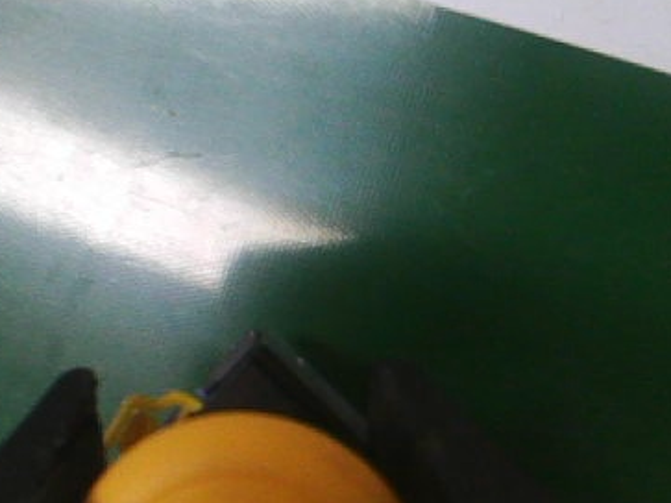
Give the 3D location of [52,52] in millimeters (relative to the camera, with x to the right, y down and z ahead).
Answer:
(-57, -40, 177)

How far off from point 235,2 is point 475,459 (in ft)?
0.38

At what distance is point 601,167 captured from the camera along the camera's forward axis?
7.03 inches

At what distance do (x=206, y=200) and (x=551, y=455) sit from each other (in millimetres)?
80

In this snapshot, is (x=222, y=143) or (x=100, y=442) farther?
(x=222, y=143)

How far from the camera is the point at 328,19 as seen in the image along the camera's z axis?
0.583 ft

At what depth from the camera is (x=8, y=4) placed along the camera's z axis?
17.7 cm

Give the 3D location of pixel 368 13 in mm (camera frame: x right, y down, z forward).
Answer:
(7, -47, 178)

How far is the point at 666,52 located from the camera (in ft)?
0.82

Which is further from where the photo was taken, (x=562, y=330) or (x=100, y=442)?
(x=562, y=330)

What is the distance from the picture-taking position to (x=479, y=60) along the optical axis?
17.8 cm

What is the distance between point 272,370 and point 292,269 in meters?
0.03

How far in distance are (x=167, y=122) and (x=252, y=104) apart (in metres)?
0.02

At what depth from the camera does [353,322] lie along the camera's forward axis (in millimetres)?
178

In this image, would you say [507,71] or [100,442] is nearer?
[100,442]

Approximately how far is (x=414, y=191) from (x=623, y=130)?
0.04 meters

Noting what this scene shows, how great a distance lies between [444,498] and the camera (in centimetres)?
8.8

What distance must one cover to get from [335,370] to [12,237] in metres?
0.07

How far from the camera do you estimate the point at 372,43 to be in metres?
0.18

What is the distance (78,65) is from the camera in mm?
177

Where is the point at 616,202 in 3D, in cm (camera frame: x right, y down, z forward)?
(5.2, -0.9, 17.9)
